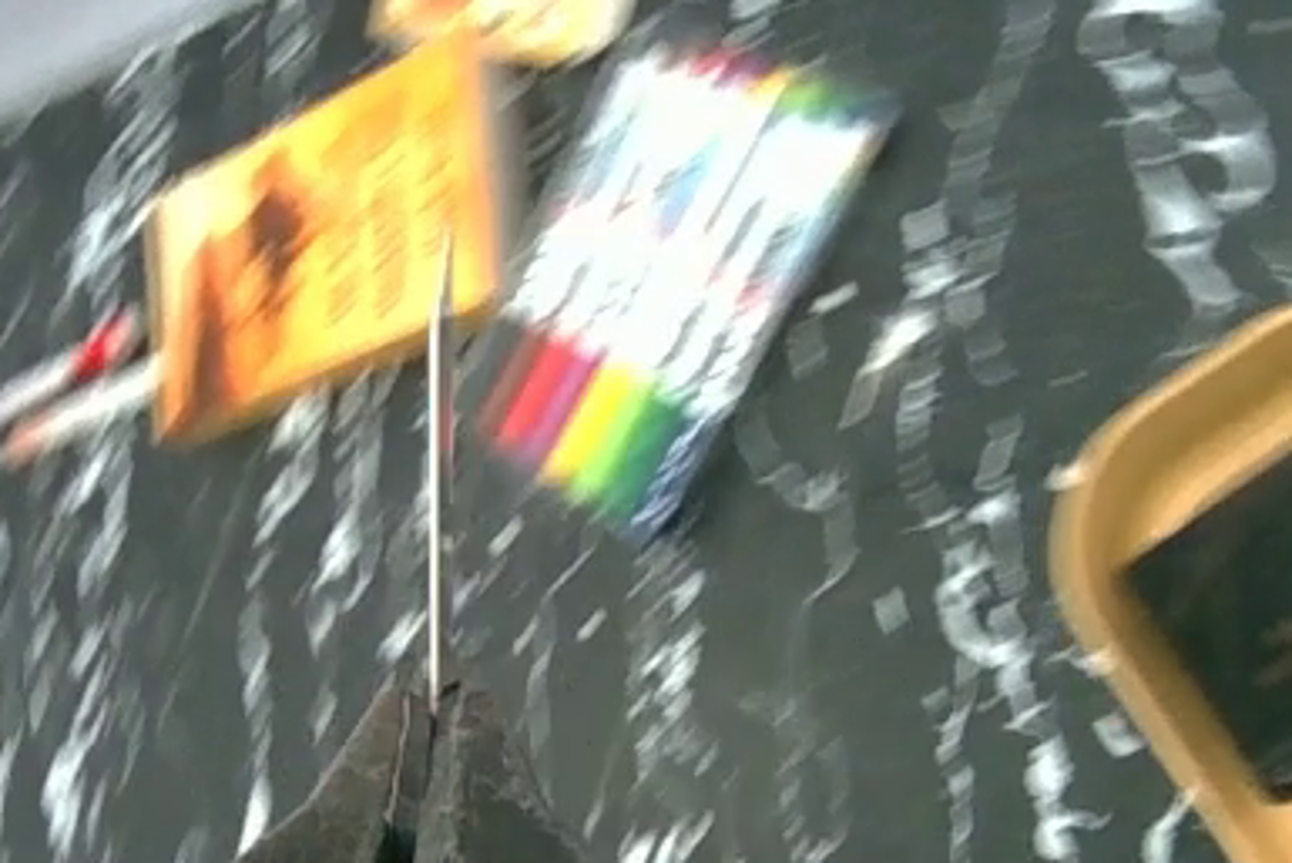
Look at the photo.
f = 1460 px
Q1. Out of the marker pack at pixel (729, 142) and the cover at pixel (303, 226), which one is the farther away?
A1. cover

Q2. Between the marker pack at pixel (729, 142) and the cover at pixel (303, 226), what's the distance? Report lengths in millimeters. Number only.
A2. 183

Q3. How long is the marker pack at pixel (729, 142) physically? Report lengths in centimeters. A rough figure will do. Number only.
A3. 15

